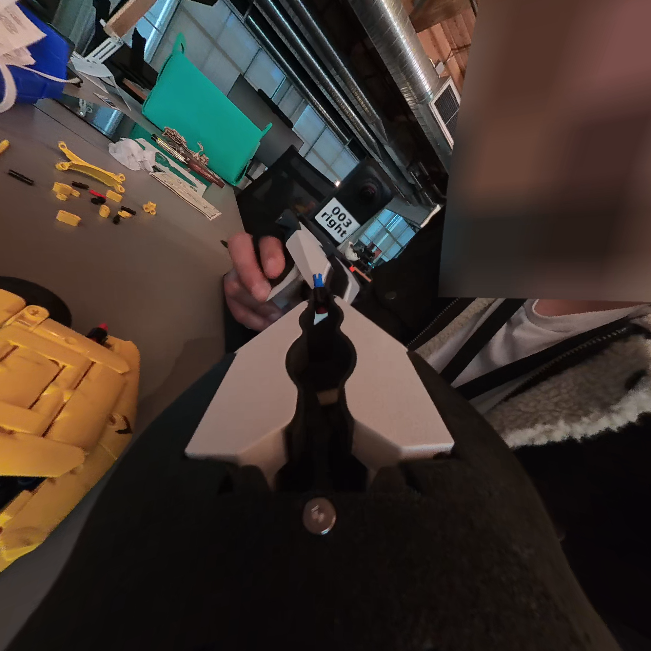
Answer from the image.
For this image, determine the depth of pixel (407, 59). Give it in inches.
Somewhere near 116.0 in.
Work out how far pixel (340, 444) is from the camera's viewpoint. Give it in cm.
Looks like 25.1 cm.
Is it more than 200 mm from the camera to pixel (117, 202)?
Yes
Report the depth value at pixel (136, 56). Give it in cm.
Roughly 281.8 cm.
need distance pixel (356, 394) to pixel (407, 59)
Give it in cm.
Around 416.2 cm, point to point.
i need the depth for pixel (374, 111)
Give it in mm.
The camera is 4676 mm from pixel (374, 111).
